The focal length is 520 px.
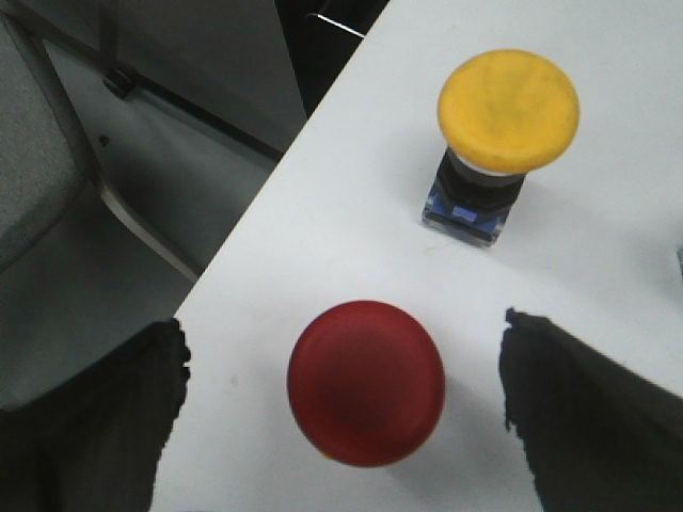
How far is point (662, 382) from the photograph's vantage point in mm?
189

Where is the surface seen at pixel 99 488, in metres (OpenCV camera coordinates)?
(-0.035, 0.037, 0.077)

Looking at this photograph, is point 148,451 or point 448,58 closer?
point 148,451

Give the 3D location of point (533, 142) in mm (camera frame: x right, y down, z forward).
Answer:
(51, -24, 140)

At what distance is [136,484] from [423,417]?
62 mm

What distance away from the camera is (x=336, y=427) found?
0.12m

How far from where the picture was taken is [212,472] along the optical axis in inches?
7.48

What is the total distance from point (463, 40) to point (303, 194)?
0.334ft

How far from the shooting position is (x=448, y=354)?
0.20 meters

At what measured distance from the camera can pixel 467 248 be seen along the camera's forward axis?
20.9 cm

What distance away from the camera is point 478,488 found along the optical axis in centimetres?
18.3

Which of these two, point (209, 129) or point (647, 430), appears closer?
point (647, 430)

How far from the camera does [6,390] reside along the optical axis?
3.044 ft

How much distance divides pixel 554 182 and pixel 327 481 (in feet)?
0.47

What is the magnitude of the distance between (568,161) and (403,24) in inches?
3.78

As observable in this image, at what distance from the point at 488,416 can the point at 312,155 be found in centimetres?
12.4

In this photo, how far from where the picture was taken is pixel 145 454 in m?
0.09

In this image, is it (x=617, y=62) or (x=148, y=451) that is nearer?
(x=148, y=451)

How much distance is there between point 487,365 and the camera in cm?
19.5

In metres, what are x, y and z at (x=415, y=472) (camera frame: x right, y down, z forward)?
(0.026, 0.085, 0.186)

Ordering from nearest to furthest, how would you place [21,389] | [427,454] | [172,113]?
[427,454] → [21,389] → [172,113]

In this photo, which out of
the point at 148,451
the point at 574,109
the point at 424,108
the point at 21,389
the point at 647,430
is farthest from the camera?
the point at 21,389

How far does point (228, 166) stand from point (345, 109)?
0.83 m
